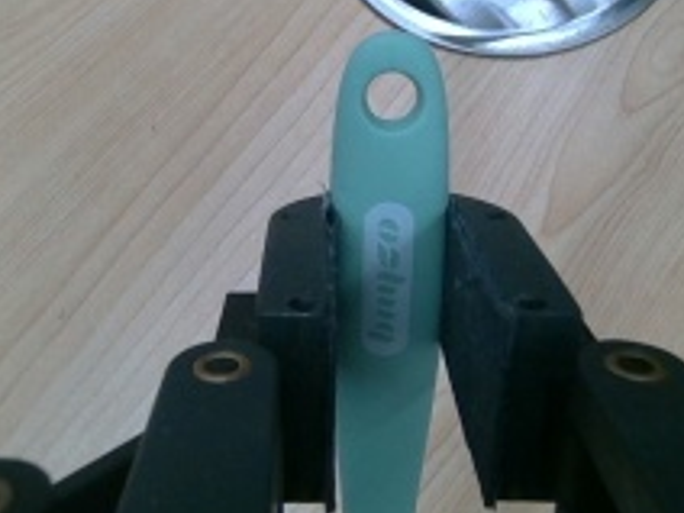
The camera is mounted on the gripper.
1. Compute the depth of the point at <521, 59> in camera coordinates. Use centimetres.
about 26.9 centimetres
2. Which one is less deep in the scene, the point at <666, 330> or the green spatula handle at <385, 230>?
the green spatula handle at <385, 230>
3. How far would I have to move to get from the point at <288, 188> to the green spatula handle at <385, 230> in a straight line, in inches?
about 6.9 inches
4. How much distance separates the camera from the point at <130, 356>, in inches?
about 10.0 inches
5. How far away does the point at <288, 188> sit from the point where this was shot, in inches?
about 10.4 inches
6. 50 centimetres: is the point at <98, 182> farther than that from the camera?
no
